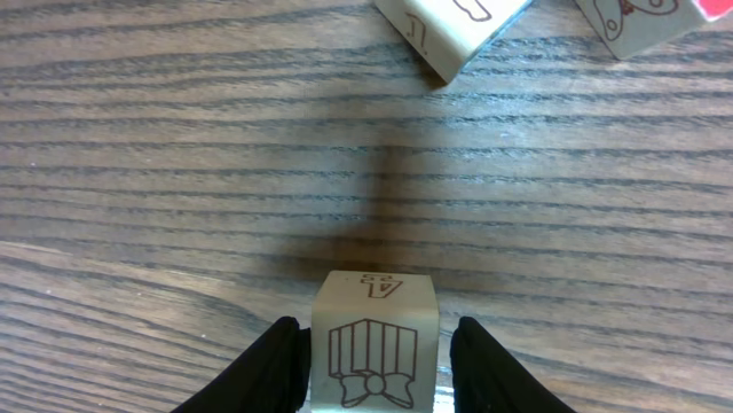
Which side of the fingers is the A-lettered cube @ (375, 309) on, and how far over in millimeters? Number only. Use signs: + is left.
-3
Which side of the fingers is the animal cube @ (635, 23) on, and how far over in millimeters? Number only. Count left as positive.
-64
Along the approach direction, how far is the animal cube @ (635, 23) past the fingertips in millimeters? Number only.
27
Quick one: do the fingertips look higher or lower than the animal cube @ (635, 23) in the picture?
lower
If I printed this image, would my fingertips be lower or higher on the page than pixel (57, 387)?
higher
